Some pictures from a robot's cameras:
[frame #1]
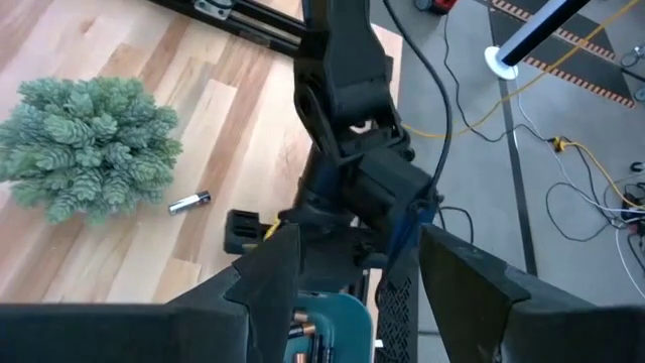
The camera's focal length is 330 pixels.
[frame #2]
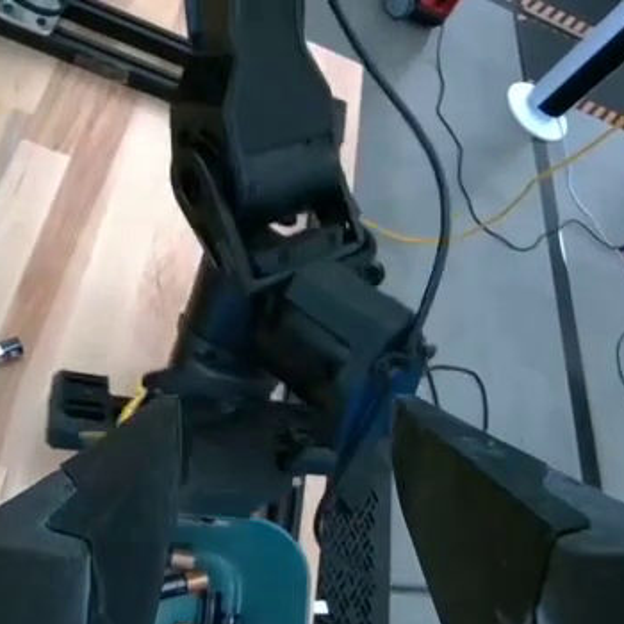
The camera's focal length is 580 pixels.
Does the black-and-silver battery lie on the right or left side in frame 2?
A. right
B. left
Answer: B.
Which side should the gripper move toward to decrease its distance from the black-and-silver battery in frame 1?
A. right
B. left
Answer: B.
